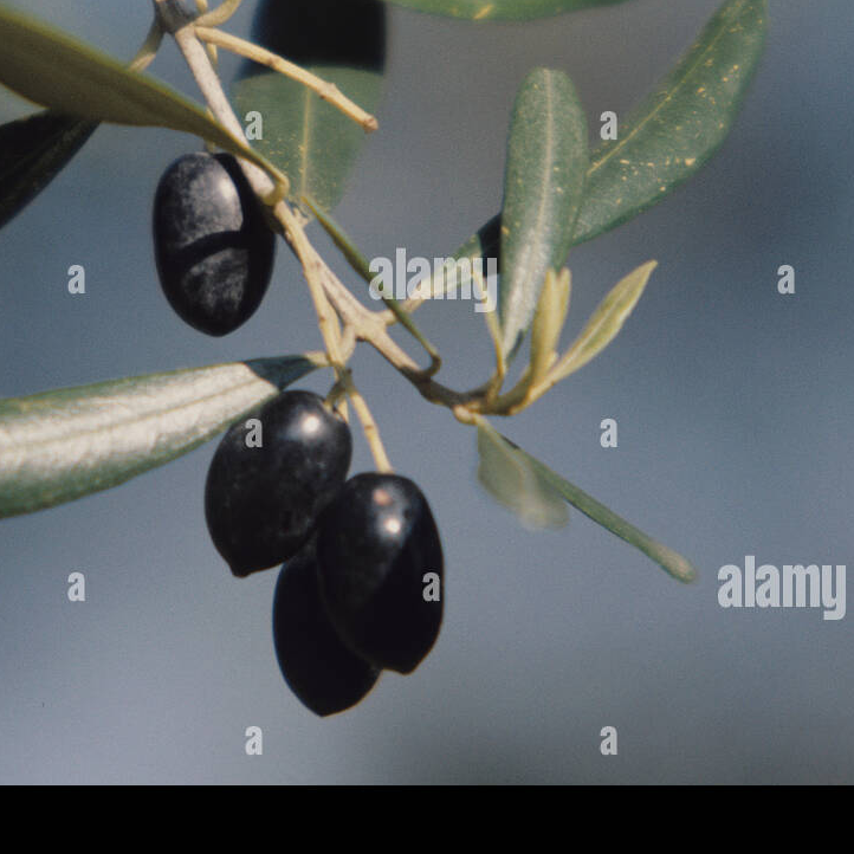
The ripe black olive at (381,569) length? 0.019 metres.
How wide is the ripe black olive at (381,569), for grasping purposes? 0.011 metres.
